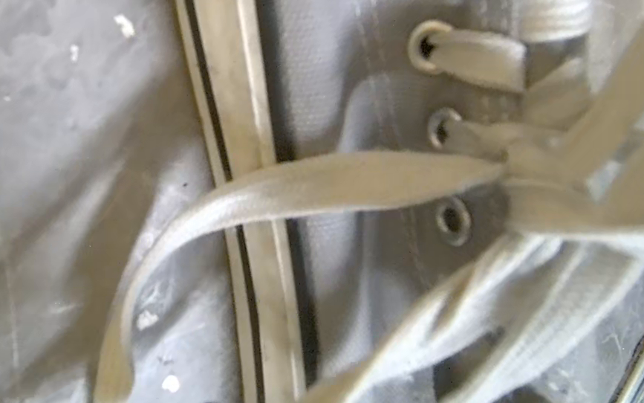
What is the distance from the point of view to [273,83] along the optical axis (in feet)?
0.29

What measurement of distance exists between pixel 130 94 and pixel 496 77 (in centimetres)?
6.8

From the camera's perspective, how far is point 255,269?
107 mm

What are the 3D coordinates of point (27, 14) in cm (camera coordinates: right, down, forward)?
(-5.2, -3.1, 7.7)

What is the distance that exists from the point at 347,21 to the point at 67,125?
2.18 inches

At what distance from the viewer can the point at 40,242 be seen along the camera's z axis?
0.09 metres

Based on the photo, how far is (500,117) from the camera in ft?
0.33

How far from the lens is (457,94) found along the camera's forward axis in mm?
101

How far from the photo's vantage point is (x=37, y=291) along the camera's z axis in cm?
9.0

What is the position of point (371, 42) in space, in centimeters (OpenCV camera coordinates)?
(0.9, -2.8, 9.6)

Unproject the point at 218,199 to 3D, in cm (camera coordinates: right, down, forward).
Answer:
(-2.0, -0.1, 9.3)

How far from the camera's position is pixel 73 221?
9.2cm

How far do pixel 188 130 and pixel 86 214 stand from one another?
2.7cm

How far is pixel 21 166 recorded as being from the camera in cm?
8.3

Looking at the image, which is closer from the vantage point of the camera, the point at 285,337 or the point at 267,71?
the point at 267,71

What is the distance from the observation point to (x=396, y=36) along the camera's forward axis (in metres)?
0.10

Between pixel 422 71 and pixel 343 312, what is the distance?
0.05m

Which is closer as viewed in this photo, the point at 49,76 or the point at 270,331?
the point at 49,76

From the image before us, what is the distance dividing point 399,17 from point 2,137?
3.01 inches

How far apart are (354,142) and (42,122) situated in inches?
2.33
